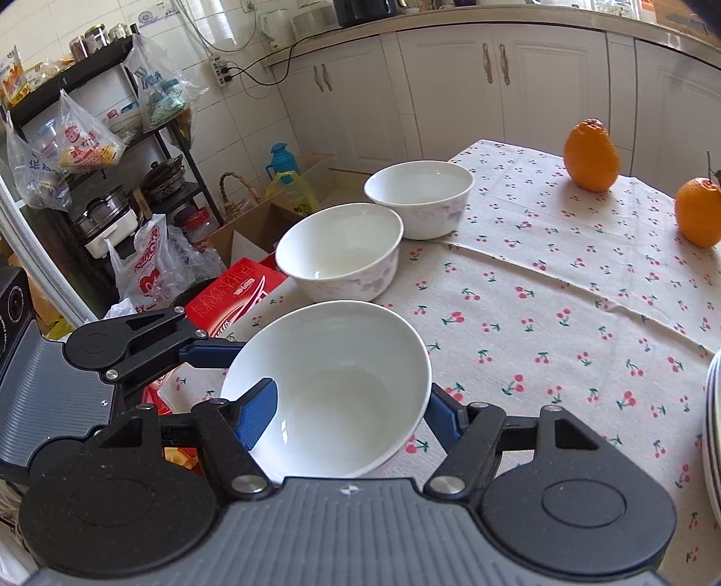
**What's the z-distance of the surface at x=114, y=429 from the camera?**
2.7 inches

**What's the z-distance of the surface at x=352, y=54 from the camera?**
43.7 inches

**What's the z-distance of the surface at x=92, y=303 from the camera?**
39.7 inches

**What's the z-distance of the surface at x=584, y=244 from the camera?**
10.9 inches

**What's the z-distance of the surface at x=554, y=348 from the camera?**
8.4 inches

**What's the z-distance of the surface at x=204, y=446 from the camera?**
2.7 inches

